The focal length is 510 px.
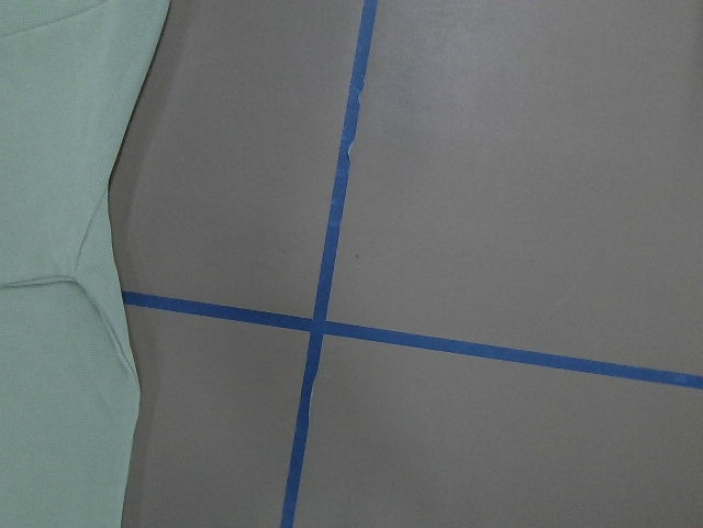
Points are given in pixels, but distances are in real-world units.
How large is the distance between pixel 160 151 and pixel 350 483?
0.947 feet

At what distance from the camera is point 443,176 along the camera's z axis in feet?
1.256

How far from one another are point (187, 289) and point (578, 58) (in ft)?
1.121

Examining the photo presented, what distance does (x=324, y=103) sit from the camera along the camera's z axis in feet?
1.247

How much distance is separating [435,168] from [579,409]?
214 millimetres

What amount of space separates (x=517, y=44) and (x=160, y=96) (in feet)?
0.885

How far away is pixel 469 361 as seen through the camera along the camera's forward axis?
387mm

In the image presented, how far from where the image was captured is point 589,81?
38.3cm

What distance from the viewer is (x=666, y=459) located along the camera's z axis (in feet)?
1.284

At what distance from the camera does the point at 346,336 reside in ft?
1.261

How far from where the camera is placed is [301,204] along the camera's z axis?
0.381m

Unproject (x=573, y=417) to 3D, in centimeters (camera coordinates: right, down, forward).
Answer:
(16.9, 11.9, 38.9)

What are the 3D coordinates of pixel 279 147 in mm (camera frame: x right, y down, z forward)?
(-55, -86, 380)

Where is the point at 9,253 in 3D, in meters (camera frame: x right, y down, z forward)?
(-0.254, -0.007, 0.375)

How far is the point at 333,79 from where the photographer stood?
0.380 metres

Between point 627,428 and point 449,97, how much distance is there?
287 mm

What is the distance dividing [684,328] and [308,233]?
0.976 feet

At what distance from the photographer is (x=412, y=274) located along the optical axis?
0.384 meters
